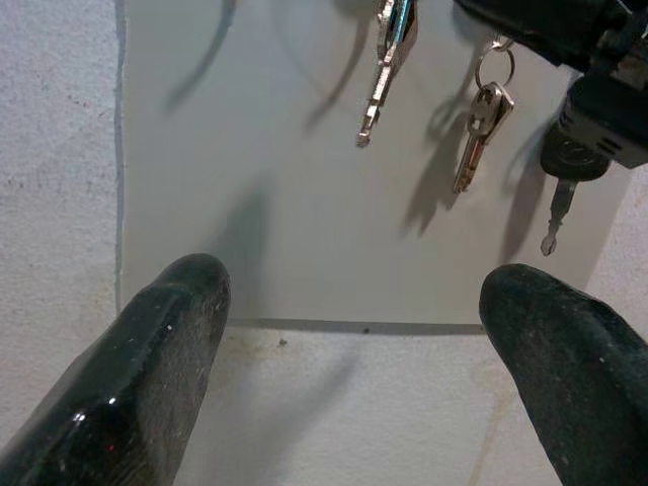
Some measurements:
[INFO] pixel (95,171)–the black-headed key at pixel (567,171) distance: 25 centimeters
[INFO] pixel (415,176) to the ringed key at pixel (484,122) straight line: 4 centimeters
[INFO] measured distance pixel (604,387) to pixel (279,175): 17 centimeters
